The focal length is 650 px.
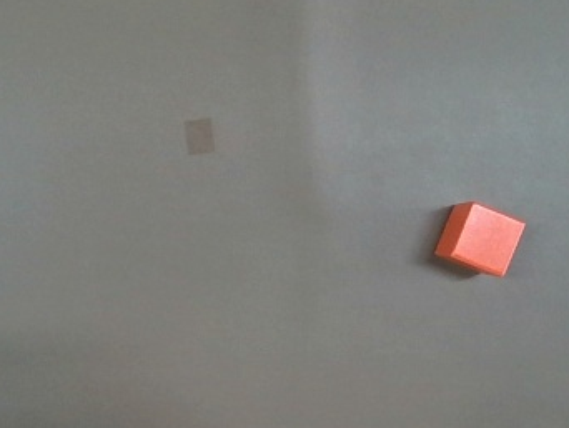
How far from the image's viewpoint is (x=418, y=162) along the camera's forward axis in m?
0.588

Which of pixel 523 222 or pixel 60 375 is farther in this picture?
pixel 523 222

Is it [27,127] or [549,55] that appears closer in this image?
[27,127]

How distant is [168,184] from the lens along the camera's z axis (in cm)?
56.9

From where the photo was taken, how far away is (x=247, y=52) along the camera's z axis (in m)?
0.577

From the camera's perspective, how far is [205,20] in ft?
1.887

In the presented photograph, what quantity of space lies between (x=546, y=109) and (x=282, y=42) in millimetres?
242

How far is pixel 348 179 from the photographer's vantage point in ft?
1.911

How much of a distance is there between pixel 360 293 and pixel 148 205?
0.669 ft

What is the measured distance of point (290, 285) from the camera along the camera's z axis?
57.6 cm

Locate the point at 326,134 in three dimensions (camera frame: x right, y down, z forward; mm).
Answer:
(36, -68, 582)

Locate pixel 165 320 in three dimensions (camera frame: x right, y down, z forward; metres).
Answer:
(-0.107, 0.096, 0.566)

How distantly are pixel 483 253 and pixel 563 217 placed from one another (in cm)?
10.3

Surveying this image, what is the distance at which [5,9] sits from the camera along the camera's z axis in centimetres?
56.1

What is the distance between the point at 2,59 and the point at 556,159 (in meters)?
0.495

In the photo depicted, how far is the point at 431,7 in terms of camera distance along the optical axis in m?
0.591

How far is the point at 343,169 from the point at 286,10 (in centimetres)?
14.4

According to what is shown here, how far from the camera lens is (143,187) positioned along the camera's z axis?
56.7 cm

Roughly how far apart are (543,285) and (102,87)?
0.431 m

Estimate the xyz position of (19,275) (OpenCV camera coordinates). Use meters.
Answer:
(-0.235, 0.054, 0.557)
